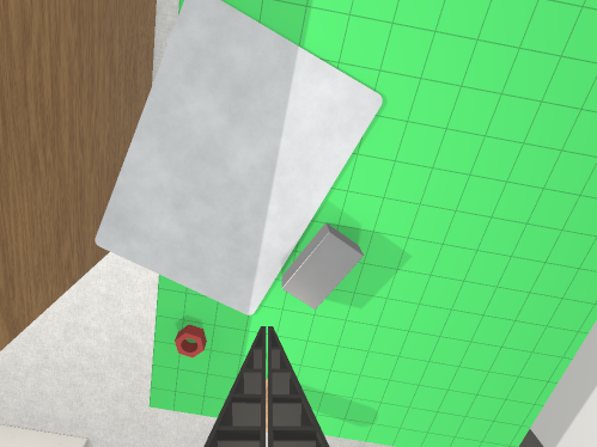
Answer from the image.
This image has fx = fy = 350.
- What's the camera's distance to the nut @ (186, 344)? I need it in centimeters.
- 49.3 cm.
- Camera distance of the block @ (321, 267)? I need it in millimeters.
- 433 mm.
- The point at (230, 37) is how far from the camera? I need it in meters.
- 0.370 m.
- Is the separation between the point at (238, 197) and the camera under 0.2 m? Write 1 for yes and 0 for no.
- 0
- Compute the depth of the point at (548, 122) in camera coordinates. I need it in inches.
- 16.7 in.
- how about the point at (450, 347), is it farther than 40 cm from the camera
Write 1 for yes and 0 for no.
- 1
